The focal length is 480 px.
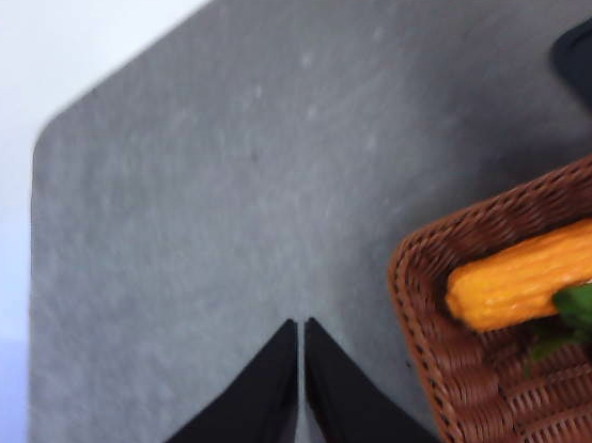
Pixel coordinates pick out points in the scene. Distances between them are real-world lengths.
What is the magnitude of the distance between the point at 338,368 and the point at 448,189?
0.327m

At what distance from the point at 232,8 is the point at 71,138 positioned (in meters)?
0.303

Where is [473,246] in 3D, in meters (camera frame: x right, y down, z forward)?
(0.122, 0.017, 0.331)

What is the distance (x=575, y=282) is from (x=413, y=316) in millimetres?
95

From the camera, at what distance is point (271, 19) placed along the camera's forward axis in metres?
0.590

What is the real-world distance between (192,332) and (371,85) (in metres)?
0.299

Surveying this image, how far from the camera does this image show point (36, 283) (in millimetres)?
630

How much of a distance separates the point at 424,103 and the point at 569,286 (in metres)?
0.219

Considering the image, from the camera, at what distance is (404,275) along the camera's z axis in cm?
31.7

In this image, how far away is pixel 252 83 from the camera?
0.564 meters

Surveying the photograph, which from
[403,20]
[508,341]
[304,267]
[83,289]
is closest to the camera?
[508,341]

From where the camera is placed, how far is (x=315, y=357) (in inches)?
4.07

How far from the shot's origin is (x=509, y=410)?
0.310 m

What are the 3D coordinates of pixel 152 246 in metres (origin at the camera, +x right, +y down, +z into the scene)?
(-0.161, 0.028, 0.550)

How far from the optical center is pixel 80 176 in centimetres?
67.1

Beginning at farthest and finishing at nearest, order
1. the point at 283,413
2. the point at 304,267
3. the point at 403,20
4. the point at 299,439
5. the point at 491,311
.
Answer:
the point at 403,20
the point at 304,267
the point at 299,439
the point at 491,311
the point at 283,413

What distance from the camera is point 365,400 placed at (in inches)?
3.34

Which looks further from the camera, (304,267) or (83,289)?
(83,289)

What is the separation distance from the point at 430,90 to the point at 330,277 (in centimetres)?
19.3

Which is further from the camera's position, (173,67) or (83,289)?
(173,67)

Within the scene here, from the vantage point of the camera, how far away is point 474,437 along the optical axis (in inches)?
10.98

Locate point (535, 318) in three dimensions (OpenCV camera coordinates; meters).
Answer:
(0.157, 0.064, 0.317)
